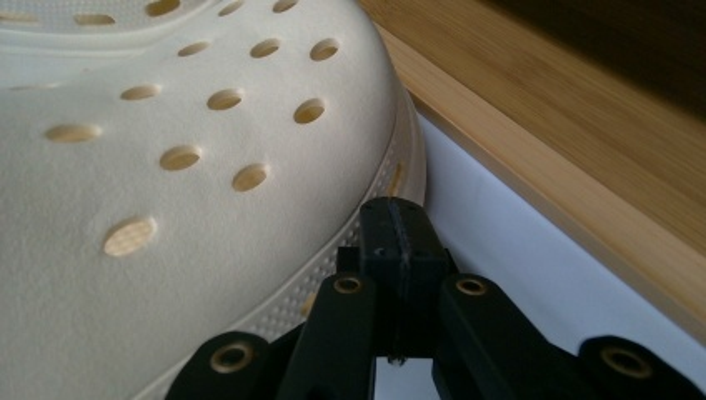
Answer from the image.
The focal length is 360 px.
The depth of the surface at (497, 145) exceeds that of the surface at (575, 287) by 2.4 cm.
The surface at (575, 287) lies at a distance from the surface at (631, 185) of about 4.7 cm.
The actual distance between the surface at (520, 169) and the surface at (631, 122) is close to 5.4 cm.
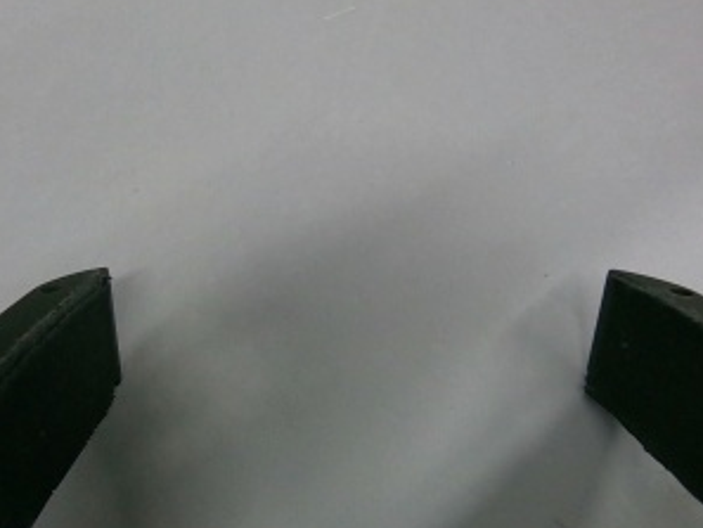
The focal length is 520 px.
The surface at (514, 268) lies at a distance from the surface at (443, 164) of about 3.0 cm.
The actual distance between the surface at (136, 157) and the surface at (694, 448) is close to 12.1 cm.
